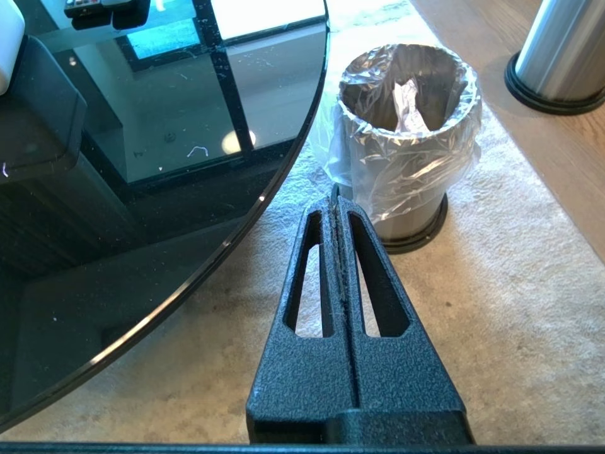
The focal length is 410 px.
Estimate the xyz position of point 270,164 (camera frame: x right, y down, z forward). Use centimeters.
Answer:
(-2.8, -5.3, 35.6)

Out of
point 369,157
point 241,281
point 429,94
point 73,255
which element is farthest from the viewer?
point 241,281

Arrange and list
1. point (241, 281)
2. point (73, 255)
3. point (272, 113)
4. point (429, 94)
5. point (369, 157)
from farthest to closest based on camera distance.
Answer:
point (241, 281) → point (429, 94) → point (369, 157) → point (272, 113) → point (73, 255)

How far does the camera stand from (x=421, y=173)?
557 mm

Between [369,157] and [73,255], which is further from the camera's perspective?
[369,157]

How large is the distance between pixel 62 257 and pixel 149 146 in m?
0.125

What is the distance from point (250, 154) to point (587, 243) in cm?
69.3

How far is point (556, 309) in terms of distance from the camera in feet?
2.282

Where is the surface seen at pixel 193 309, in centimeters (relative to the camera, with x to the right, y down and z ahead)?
(-20.0, 15.1, 74.7)

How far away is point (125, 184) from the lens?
36.2 centimetres

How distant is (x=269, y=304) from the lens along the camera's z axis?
739mm

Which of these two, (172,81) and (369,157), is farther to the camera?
(369,157)

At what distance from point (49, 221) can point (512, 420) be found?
2.182 feet

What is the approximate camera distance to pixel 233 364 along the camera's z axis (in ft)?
2.261

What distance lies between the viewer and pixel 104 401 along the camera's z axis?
0.678 metres

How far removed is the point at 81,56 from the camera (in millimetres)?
463

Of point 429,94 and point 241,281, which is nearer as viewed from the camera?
point 429,94

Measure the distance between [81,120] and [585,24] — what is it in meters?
0.872

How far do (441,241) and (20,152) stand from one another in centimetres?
66.7

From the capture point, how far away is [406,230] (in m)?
0.736

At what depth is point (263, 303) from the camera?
0.741m

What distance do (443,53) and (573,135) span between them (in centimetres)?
47.5

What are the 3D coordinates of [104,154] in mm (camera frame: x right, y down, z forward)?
(-186, -68, 383)
